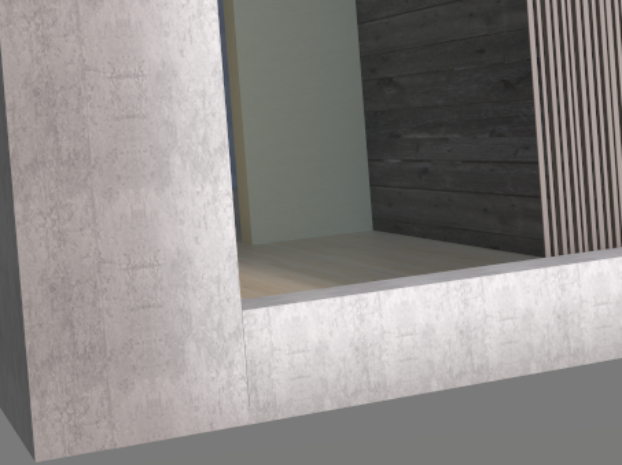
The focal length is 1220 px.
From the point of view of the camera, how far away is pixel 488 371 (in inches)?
143

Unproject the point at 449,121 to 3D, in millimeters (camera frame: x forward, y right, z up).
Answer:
(6474, 741, 594)

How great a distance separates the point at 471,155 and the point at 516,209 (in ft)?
1.60

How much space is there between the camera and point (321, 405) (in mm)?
3432

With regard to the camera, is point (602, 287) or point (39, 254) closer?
point (39, 254)

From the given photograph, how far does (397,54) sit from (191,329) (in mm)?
3998

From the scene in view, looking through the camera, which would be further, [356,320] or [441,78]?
[441,78]

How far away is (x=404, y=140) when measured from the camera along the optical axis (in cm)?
701

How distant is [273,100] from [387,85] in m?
0.69

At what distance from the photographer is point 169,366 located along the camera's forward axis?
3.25 m

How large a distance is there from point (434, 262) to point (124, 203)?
115 inches

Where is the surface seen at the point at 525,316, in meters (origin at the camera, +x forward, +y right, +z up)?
(3.66, 0.64, -0.25)

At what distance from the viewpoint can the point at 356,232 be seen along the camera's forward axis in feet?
24.7

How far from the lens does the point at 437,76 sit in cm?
654

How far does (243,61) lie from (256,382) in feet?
13.4

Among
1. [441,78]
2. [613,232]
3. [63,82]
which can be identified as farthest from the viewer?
[441,78]

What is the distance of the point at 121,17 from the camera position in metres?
3.14

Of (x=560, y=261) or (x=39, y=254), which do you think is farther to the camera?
(x=560, y=261)

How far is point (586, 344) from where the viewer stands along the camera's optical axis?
374 cm

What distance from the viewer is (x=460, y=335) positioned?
3578mm

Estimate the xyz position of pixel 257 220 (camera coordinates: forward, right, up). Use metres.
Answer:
(7.29, -0.32, 0.08)

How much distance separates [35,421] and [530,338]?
1464 mm

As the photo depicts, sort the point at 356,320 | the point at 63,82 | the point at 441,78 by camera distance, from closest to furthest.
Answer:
the point at 63,82, the point at 356,320, the point at 441,78
